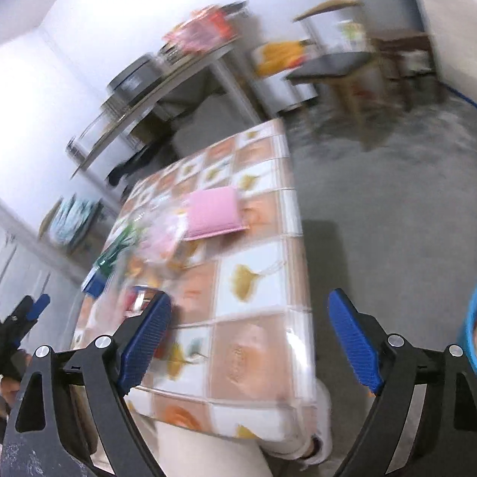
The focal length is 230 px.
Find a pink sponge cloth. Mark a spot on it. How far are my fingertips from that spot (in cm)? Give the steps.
Where the fingertips would meet: pixel (252, 297), depth ~ 12.9 cm
Pink sponge cloth: pixel (213, 209), depth ~ 32.9 cm
Ahead = object depth - fingertip depth = 32.9 - 12.9 = 20.0 cm
Right of the fingertips ~ -5.4 cm
Down from the fingertips ~ -7.1 cm
Total distance = sqrt(ahead**2 + right**2 + down**2) = sqrt(20.0**2 + (-5.4)**2 + (-7.1)**2) = 21.9 cm
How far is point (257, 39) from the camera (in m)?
1.476
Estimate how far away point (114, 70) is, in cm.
158.9
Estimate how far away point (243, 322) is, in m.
0.248
